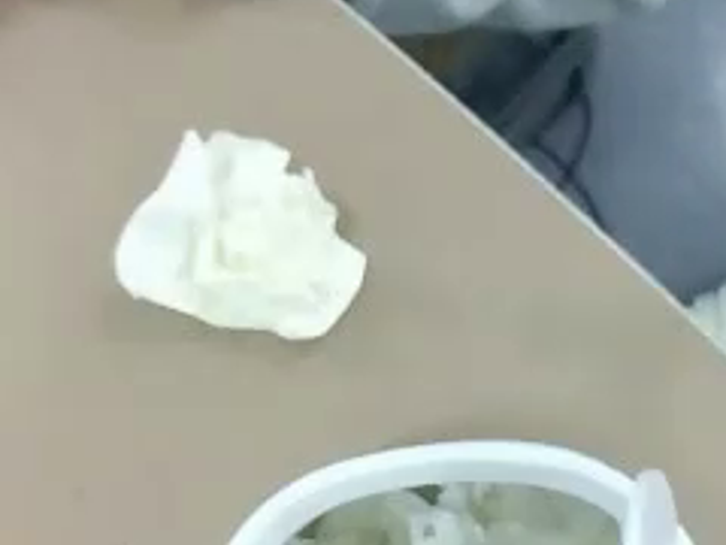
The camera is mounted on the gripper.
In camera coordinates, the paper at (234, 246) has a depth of 38.3 cm.
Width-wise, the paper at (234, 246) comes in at 8.3 cm.
